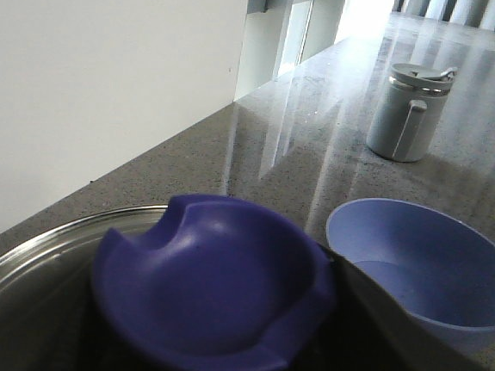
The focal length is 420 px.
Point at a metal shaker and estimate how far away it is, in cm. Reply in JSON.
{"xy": [417, 89], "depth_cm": 57.1}
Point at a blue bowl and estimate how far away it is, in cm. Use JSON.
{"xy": [222, 292], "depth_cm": 10.6}
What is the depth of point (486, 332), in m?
0.286
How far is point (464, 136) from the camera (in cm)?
74.1
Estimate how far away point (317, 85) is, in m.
0.875
